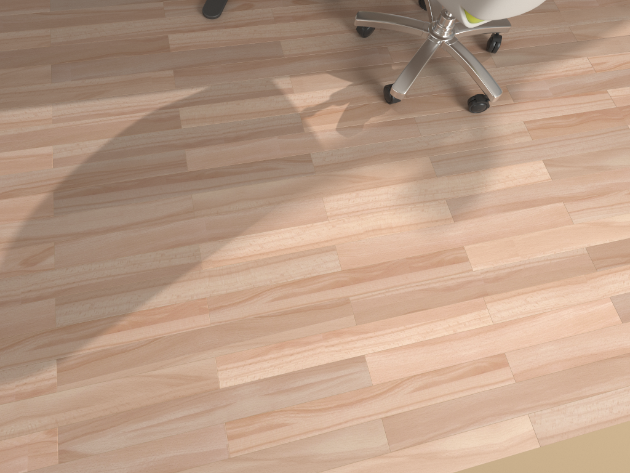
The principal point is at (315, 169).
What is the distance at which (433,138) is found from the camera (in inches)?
77.0

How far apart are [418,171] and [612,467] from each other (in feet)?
3.32

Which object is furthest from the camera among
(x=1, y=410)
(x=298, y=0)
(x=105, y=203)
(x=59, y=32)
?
(x=298, y=0)

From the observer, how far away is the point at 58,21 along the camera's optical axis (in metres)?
2.02

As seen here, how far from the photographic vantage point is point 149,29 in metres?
2.05

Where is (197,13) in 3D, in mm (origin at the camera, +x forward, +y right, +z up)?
(2117, -461, 608)

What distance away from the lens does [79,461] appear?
1357 mm

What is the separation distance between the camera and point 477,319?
65.0 inches

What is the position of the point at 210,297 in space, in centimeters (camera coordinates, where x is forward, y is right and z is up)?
(159, -31, -38)

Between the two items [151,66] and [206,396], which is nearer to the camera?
[206,396]

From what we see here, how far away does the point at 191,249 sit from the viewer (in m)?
1.65

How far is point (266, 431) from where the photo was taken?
1438 mm

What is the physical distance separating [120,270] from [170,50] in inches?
33.4

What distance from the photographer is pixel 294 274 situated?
1.65 metres

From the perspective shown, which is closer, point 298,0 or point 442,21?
point 442,21

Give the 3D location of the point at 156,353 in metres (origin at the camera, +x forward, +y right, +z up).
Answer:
(1.50, -0.44, -0.51)

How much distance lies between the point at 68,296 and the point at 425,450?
1.08m

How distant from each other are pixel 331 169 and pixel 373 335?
0.56m

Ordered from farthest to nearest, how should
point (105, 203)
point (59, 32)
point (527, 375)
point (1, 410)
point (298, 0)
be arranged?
point (298, 0) > point (59, 32) > point (105, 203) > point (527, 375) > point (1, 410)

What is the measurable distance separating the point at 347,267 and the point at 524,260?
1.93ft

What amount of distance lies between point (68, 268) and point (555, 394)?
146 centimetres

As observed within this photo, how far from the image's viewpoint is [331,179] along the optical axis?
1.83 meters

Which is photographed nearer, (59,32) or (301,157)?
(301,157)
